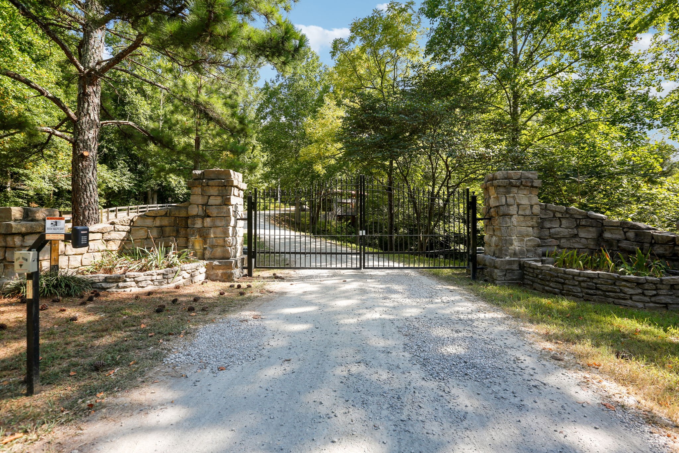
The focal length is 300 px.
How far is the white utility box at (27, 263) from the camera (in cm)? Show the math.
Endpoints: (14, 261), (38, 261)
True size ≈ 17.4 cm
Size in the image = 38 − 14 = 24 px
Distance from the camera = focal length × true size / size in the image = 300 × 17.4 / 24 = 217.5 cm
